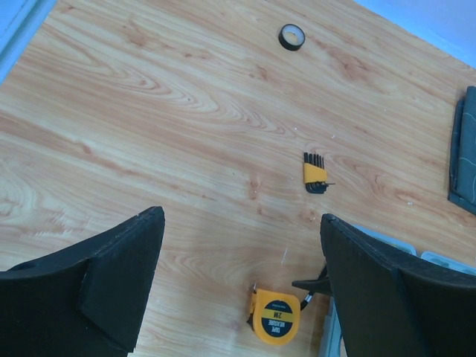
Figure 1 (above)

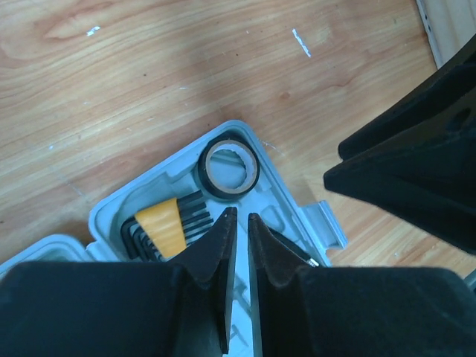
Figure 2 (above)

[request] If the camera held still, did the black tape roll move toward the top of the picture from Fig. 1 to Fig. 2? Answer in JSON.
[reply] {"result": "no"}
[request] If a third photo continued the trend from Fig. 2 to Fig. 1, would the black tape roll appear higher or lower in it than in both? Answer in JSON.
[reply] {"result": "higher"}
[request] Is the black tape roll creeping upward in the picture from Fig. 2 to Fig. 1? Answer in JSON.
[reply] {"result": "yes"}
